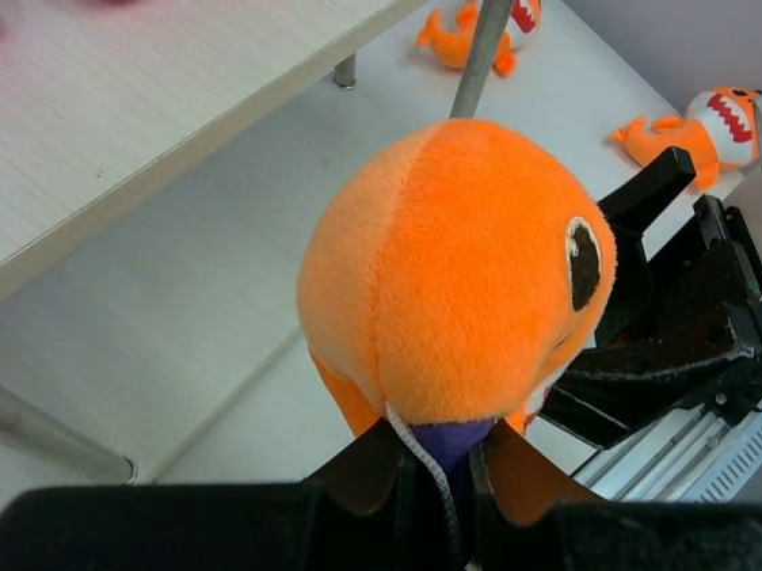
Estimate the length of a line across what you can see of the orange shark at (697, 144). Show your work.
Actual size ≈ 11.0 cm
Edge pixels: (685, 112), (713, 185)
Apparent size = √((713 − 685)² + (185 − 112)²) = 78 px
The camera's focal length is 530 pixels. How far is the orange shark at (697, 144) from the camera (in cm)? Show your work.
Distance from the camera = focal length × actual size ÷ apparent size = 530 × 11.0 ÷ 78 = 74.7 cm
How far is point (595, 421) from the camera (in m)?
0.26
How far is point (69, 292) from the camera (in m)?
0.46
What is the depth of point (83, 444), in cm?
32.2
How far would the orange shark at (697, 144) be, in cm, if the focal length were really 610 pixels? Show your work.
Distance from the camera = focal length × actual size ÷ apparent size = 610 × 11.0 ÷ 78 = 86.0 cm
